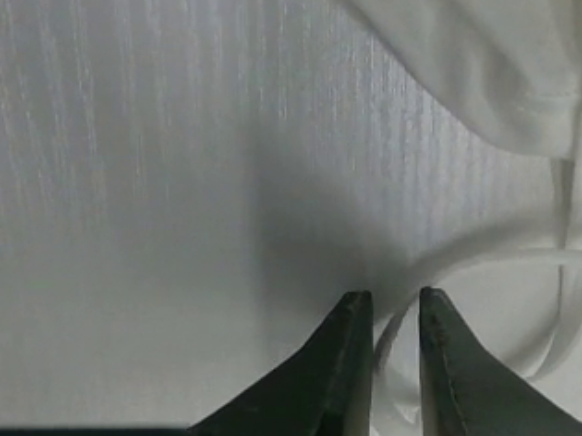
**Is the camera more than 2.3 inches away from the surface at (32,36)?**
Yes.

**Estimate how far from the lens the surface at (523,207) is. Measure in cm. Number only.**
14.8

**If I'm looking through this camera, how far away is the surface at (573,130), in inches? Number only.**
5.4

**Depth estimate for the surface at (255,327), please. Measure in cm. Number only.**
14.8

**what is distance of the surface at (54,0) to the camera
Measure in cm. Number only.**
11.6

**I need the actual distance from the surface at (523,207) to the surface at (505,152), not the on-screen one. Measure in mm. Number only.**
14

